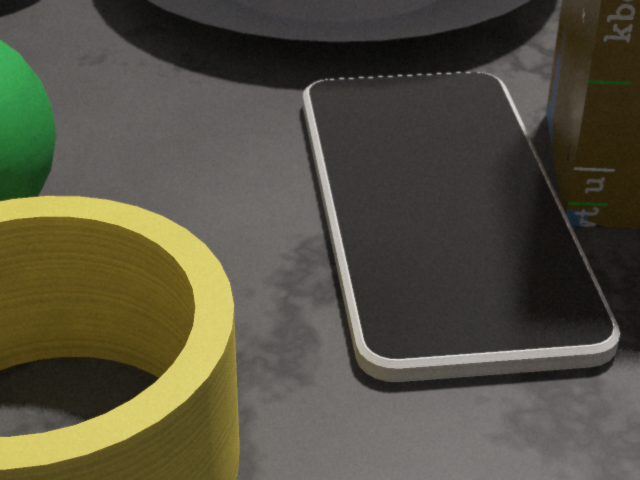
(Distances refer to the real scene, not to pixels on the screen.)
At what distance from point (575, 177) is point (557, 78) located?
0.177ft

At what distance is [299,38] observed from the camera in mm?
452

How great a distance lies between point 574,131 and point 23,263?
17.0cm

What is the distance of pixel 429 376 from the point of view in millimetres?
334

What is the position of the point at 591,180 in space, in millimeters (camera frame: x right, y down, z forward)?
(83, -18, 381)

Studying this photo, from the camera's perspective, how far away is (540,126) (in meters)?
0.440

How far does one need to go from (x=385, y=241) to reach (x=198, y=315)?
10.2 centimetres

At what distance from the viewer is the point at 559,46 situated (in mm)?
420

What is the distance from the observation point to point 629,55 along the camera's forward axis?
1.162ft

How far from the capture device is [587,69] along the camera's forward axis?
36.2cm

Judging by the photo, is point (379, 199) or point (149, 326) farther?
point (379, 199)

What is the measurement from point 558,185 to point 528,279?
2.39 inches

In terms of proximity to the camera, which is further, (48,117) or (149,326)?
(48,117)

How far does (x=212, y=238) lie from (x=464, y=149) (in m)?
0.091

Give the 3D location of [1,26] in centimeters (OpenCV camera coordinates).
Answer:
(-12.7, -8.5, 49.4)

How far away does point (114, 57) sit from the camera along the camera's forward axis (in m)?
0.476

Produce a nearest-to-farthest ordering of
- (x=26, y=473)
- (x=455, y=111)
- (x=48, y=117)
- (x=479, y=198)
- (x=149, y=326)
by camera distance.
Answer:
1. (x=26, y=473)
2. (x=149, y=326)
3. (x=48, y=117)
4. (x=479, y=198)
5. (x=455, y=111)

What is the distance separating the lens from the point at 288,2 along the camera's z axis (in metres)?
0.505

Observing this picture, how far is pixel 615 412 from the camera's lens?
32.8 centimetres

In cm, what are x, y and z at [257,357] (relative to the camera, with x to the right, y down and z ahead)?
(-1.7, 3.2, 34.3)

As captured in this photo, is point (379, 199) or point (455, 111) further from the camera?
point (455, 111)

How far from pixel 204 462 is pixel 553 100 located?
0.681 feet

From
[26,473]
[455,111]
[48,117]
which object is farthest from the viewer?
[455,111]
